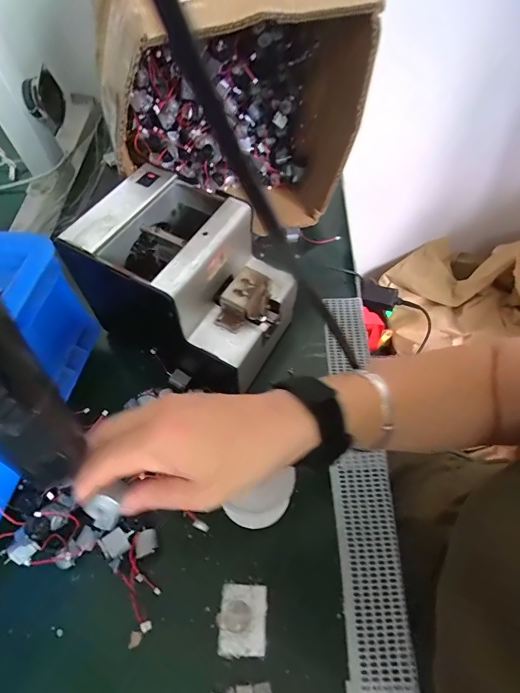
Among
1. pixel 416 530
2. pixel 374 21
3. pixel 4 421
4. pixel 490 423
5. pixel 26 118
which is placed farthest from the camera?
pixel 26 118

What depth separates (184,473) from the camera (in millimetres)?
203

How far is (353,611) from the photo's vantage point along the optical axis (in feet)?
1.033

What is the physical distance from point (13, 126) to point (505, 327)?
1.002m

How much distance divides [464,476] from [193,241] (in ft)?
1.156

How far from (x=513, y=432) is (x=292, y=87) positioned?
0.500 m

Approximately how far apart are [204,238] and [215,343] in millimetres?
92

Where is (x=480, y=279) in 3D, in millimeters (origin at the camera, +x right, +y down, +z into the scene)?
(496, -151, 870)

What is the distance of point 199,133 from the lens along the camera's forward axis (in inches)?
20.24

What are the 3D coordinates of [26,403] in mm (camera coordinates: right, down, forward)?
(-89, 22, 148)

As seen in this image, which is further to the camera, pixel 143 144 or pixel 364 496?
pixel 143 144

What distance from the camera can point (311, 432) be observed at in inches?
8.90

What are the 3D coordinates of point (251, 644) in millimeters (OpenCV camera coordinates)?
(-6, 230, 300)

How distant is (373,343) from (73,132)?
2.364 feet

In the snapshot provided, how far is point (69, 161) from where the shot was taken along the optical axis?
0.594 meters

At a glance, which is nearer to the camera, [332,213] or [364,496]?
[364,496]

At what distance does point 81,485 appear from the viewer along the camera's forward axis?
0.703ft

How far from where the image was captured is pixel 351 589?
0.323m

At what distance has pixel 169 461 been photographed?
200mm

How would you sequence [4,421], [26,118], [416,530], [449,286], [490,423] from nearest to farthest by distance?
[4,421] → [490,423] → [416,530] → [26,118] → [449,286]

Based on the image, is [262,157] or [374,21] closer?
[374,21]

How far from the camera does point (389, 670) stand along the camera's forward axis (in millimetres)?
292

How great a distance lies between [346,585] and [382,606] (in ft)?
0.099
